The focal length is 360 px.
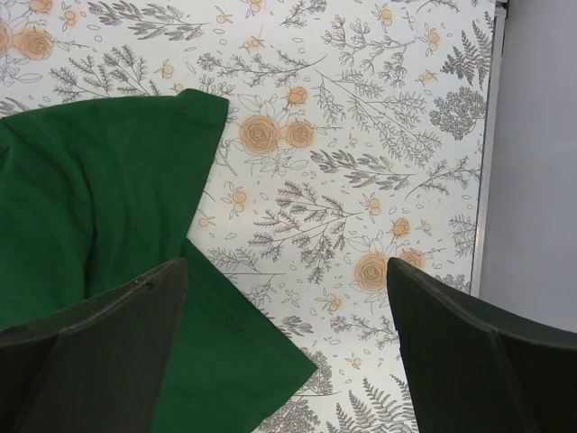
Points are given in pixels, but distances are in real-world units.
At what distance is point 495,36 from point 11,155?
499mm

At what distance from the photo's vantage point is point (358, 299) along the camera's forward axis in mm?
365

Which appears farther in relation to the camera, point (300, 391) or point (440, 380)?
point (300, 391)

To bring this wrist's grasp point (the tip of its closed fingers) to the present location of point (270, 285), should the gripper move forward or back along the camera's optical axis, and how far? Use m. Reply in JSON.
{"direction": "forward", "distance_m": 0.203}

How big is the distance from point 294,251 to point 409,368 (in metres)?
0.24

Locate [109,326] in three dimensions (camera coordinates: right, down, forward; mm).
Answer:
(-44, 26, 86)

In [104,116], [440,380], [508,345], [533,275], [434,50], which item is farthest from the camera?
[434,50]

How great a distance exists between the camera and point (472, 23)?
388 mm

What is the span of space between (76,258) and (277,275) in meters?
0.18

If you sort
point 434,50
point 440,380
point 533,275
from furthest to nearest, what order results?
point 434,50
point 533,275
point 440,380

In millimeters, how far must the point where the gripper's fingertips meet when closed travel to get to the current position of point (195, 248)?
211

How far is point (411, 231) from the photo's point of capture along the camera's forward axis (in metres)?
0.37

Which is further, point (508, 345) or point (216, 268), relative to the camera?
point (216, 268)

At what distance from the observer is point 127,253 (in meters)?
0.33

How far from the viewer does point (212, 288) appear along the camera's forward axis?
341 mm

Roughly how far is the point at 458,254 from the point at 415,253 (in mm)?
50

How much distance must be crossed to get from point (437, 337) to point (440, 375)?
1.0cm

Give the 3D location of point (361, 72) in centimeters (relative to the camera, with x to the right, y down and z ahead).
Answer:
(7.6, -15.5, 36.9)

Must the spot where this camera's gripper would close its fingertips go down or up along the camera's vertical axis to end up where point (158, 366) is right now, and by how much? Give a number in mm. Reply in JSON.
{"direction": "down", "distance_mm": 30}

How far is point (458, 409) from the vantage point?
86mm

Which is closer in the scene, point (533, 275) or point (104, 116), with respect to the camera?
point (104, 116)

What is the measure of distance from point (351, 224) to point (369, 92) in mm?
139

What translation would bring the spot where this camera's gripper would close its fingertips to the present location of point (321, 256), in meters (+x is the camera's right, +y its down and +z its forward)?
(0.034, 0.017, 0.211)

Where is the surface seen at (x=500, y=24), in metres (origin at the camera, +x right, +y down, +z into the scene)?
(0.242, -0.224, 0.400)

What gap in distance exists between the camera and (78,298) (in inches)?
12.04

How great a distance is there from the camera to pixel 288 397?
350 millimetres

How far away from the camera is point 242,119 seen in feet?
1.15
